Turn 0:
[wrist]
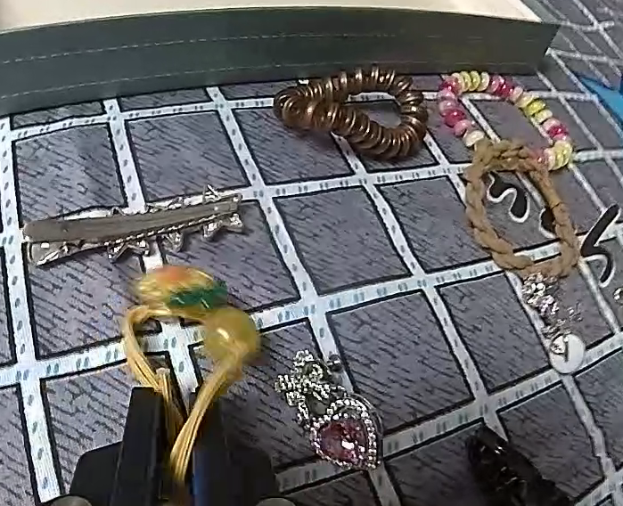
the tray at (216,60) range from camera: 18.9 centimetres.
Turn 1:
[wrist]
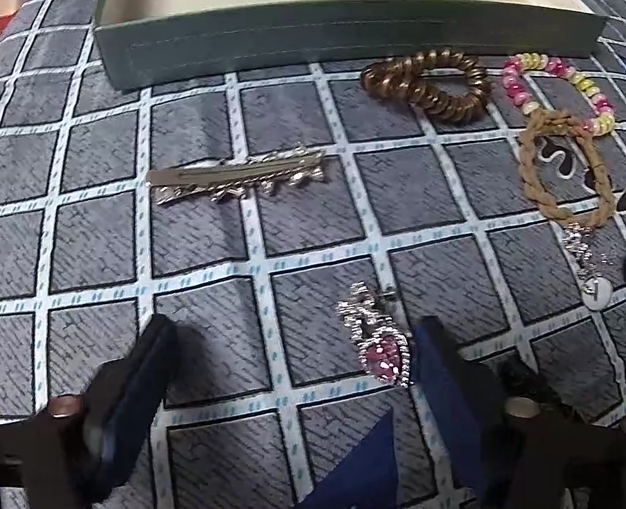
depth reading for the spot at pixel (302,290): 13.3 centimetres.
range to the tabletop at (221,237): 13.9 centimetres.
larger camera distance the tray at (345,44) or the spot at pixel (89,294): The tray at (345,44).
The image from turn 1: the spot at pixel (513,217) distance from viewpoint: 15.2 centimetres.
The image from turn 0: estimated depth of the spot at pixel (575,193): 22.9 centimetres.
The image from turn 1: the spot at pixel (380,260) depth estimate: 13.9 centimetres.
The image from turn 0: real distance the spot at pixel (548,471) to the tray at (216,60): 17.5 centimetres.
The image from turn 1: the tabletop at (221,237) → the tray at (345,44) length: 10.8 centimetres.
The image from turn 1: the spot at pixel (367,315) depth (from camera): 12.7 centimetres.
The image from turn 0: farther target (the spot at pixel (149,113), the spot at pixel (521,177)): The spot at pixel (521,177).
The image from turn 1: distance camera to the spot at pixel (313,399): 11.7 centimetres.
